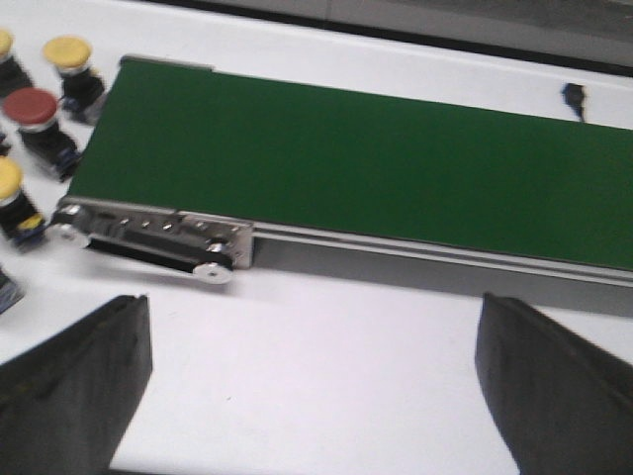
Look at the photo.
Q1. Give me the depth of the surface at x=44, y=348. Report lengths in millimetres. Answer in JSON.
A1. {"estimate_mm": 75}

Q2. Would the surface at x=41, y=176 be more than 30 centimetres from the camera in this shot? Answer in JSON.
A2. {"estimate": true}

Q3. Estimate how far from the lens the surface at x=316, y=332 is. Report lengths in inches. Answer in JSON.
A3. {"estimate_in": 15}

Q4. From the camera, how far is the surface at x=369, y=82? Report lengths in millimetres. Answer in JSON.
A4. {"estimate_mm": 543}

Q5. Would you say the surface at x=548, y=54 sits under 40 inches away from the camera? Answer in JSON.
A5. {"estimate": true}

